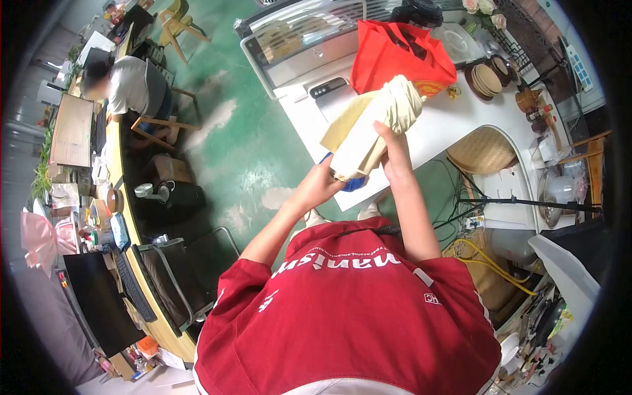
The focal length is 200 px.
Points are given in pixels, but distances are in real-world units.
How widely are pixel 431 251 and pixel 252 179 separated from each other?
123.7 cm

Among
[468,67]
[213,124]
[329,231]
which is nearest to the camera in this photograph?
[329,231]

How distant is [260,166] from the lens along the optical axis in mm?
1367

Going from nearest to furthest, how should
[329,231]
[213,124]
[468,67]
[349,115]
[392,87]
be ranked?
[392,87]
[349,115]
[329,231]
[468,67]
[213,124]

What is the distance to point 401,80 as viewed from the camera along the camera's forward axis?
27.0cm

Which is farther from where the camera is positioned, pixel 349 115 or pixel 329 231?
pixel 329 231

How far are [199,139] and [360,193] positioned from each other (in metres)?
1.370

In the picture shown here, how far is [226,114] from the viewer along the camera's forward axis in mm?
1405

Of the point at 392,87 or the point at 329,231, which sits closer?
the point at 392,87

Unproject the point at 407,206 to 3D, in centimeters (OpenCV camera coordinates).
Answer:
(17.5, 3.6, 32.8)

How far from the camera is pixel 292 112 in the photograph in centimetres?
63.7

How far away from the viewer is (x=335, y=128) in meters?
0.342

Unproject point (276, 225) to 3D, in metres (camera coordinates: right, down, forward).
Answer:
(-0.061, 0.073, 0.366)

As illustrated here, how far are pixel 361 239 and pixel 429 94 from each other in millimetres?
475

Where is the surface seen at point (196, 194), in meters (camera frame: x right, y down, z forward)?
(-0.825, 0.060, 1.321)

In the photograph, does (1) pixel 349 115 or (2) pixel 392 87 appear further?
(1) pixel 349 115

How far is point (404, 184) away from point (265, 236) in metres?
0.268

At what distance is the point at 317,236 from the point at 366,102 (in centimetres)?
31.7

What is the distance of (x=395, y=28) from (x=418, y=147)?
39.2cm

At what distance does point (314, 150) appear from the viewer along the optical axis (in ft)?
2.011

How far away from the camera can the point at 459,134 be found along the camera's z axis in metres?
0.595

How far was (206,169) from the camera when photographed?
1399 millimetres

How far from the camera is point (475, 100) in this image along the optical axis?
566mm
